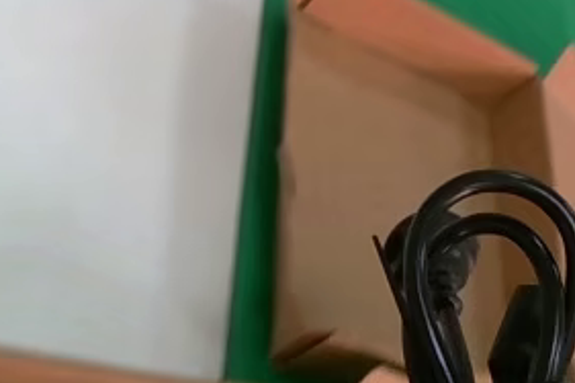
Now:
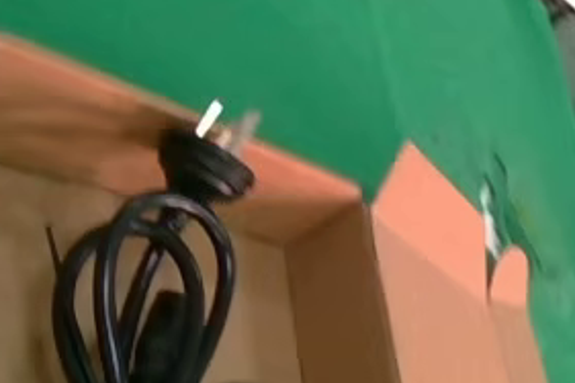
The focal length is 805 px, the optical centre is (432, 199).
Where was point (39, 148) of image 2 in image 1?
[357, 27]
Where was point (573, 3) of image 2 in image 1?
out of view
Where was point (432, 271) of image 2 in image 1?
out of view
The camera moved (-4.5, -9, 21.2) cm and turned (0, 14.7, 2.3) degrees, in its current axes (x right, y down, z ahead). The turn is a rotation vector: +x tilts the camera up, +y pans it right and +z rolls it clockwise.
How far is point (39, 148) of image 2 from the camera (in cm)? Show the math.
Same point in image 1: (357, 27)
Lens distortion: small
Corrected for the turn = (357, 27) rotated by (0, -14.7, -2.3) degrees = (131, 24)
Disparity in y = 24 - 148 = -124 px
Pixels from centre = 24 - 199 = -175 px
Depth = (focal length * move down - pixels from centre * move ahead) / disparity = (805 * (-9) - (-175) * 21.2) / (-124) = (-7245 - (-3710)) / (-124) = -3535 / (-124) = 28.5 cm
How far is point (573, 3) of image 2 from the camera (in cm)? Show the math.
Same point in image 1: out of view, so can't triangulate
Estimated depth: about 307.5 cm
